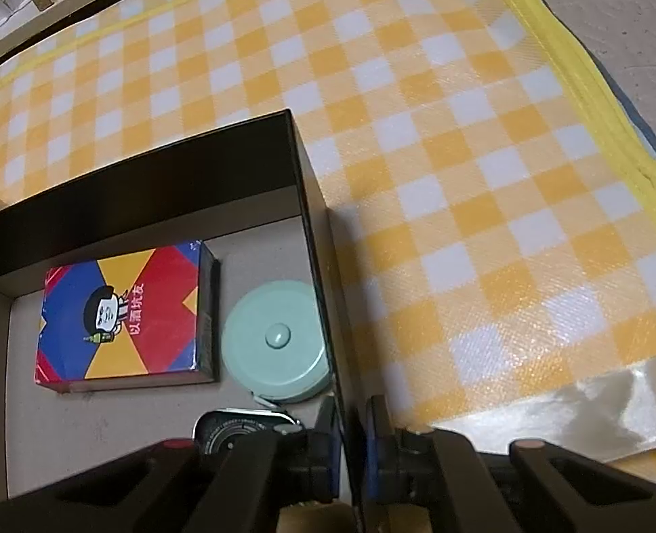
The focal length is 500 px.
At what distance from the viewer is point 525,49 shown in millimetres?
232

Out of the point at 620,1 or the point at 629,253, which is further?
the point at 620,1

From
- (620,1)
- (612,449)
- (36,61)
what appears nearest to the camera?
(612,449)

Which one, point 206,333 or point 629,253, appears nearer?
point 629,253

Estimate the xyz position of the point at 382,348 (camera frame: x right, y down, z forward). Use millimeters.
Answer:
(21, 32, 197)

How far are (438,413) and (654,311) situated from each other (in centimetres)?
9.1

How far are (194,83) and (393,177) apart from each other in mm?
142

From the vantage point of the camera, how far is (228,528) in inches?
2.34

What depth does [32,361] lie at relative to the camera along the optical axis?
0.233 meters

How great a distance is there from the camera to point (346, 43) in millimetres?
264

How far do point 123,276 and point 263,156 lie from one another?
0.285 ft

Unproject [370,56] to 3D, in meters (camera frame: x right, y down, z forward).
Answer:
(0.022, -0.114, 0.257)

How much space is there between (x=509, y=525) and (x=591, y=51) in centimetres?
29.3

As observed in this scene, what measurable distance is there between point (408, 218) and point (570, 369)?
0.094m

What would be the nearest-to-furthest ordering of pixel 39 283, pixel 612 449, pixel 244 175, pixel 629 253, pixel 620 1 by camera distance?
pixel 612 449 → pixel 629 253 → pixel 244 175 → pixel 39 283 → pixel 620 1

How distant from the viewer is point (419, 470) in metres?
0.090

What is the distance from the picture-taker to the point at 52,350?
0.212 m

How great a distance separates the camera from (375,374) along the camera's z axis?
0.634 ft

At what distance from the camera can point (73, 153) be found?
28.5 cm

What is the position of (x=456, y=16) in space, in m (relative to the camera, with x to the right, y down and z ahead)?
(0.070, -0.142, 0.254)

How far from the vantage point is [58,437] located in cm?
21.2

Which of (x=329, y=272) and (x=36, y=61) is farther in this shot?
(x=36, y=61)

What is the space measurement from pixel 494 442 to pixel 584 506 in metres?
0.110
